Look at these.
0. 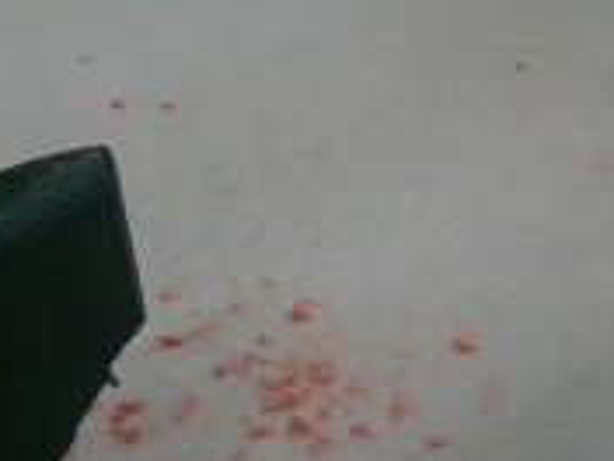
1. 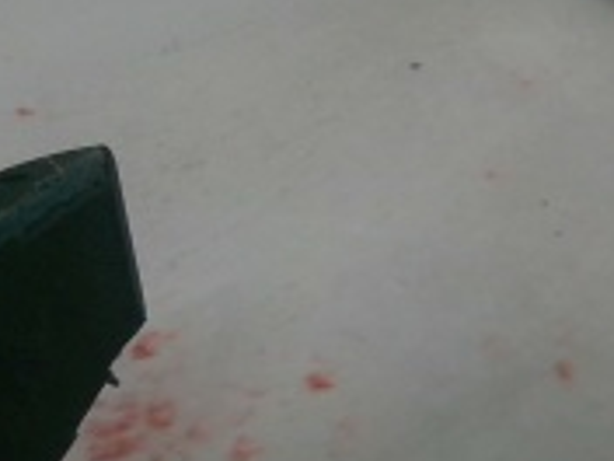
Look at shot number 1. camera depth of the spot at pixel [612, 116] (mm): 184
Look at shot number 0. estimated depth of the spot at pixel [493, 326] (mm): 144
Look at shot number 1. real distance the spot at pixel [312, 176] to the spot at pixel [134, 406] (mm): 63
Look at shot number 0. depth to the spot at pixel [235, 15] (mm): 232
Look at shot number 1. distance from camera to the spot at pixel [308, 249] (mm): 160
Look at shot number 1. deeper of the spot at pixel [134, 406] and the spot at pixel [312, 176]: spot at pixel [312, 176]
